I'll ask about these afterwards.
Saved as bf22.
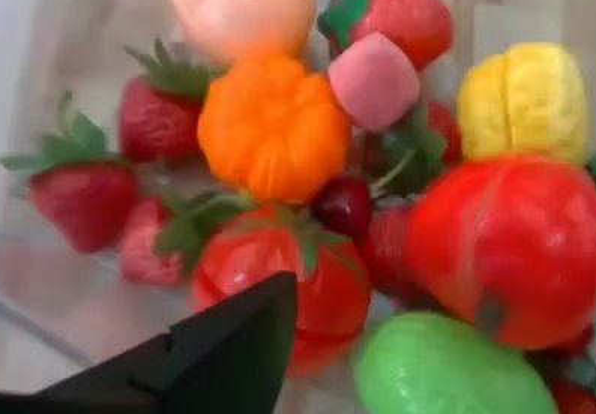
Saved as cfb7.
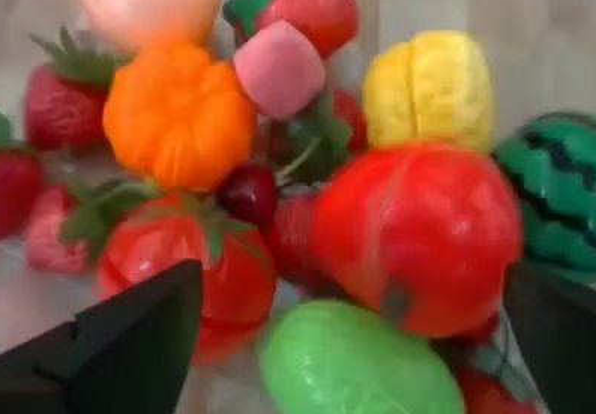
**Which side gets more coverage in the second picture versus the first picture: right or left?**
right

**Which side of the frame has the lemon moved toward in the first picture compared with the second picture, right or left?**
right

